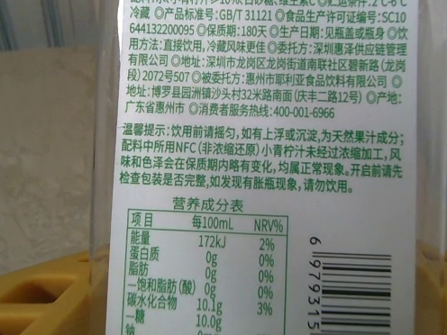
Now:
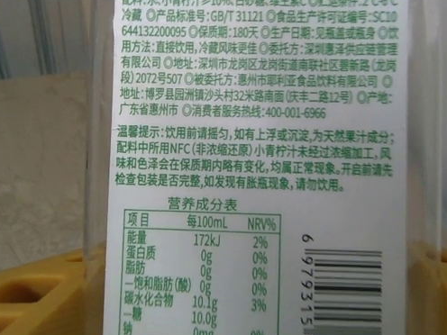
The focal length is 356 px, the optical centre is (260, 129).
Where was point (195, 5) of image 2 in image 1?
moved
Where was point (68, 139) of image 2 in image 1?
[75, 113]
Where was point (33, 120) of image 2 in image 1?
[40, 93]
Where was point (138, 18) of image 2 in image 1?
moved
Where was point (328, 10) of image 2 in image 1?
moved
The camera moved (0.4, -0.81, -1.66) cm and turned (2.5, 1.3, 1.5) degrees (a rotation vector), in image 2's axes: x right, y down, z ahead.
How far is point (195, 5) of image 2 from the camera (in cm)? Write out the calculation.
Same point in image 1: it moved, so can't triangulate
Depth by eye ≈ 6.4 cm
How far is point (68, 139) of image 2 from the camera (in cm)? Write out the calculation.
Same point in image 1: (75, 113)
Lens distortion: small
Without the rotation = (75, 113) rotated by (-2.5, -1.3, -1.5) degrees = (65, 133)
Disparity in y = 133 − 139 = -6 px, too small to triangulate
Depth by eye ≈ 51.0 cm
